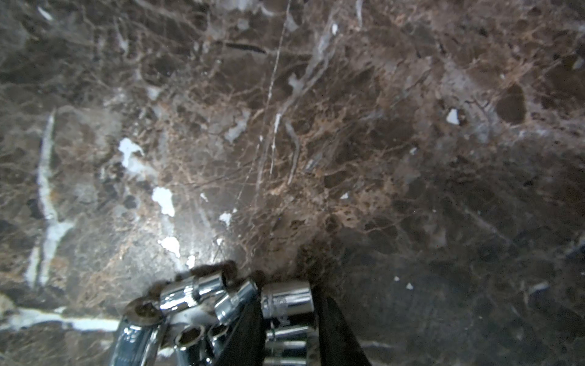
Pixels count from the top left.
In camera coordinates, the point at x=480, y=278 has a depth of 105 millimeters.
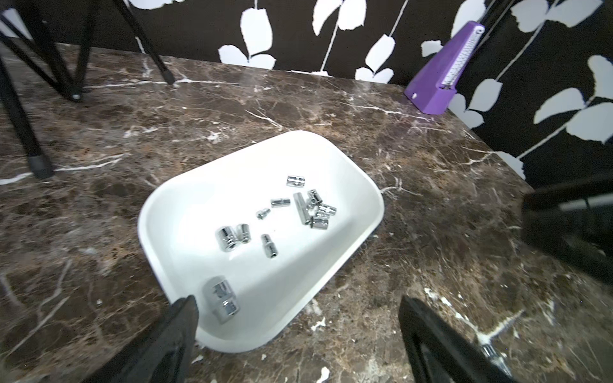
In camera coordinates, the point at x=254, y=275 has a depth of 237 millimeters.
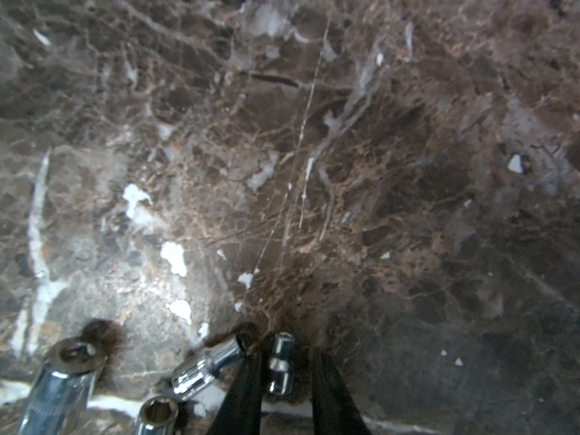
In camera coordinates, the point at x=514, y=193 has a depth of 101 millimeters.
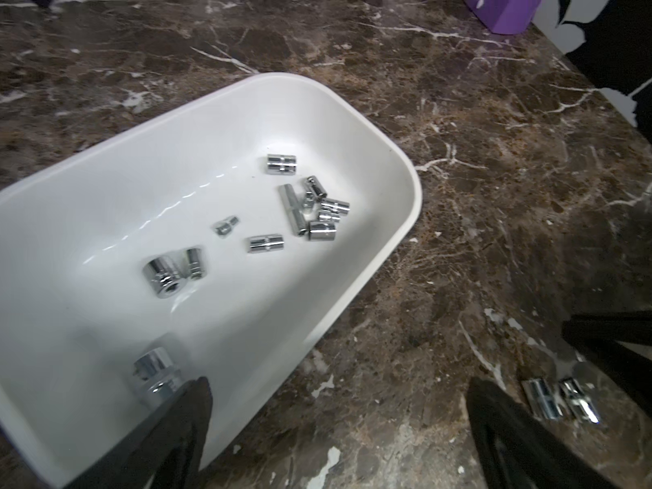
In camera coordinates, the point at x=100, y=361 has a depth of 176 millimeters.
